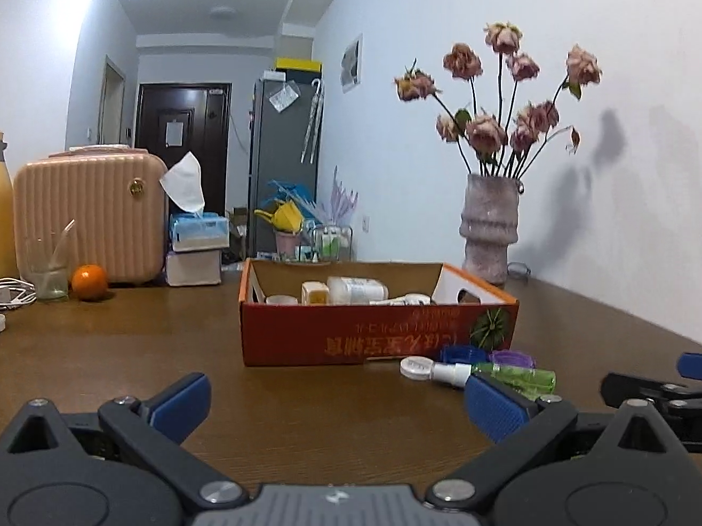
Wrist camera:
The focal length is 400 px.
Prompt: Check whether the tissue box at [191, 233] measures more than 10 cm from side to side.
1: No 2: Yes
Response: 1

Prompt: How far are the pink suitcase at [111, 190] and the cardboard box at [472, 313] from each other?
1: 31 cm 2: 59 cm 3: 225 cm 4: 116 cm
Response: 2

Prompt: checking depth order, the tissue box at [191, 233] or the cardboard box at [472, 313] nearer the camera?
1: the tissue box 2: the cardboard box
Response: 2

